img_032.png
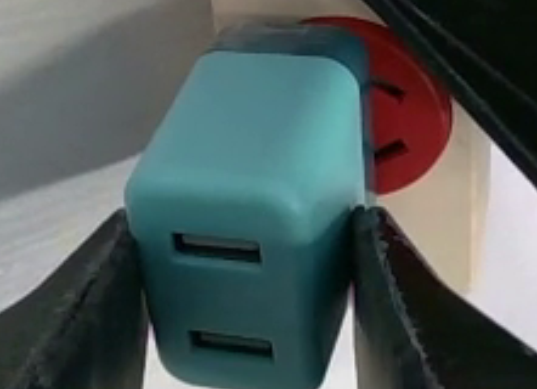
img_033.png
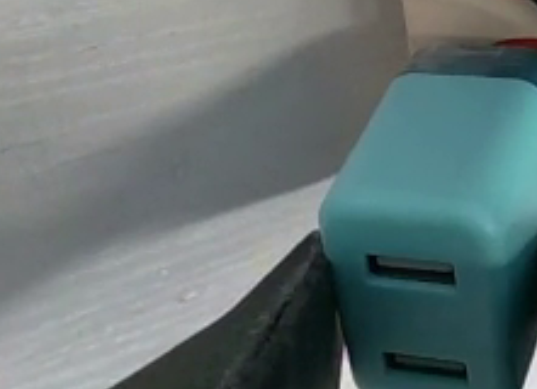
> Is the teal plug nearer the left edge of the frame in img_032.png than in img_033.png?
yes
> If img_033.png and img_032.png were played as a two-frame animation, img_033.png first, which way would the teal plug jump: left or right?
left
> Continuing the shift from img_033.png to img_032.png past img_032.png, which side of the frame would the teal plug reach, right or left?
left
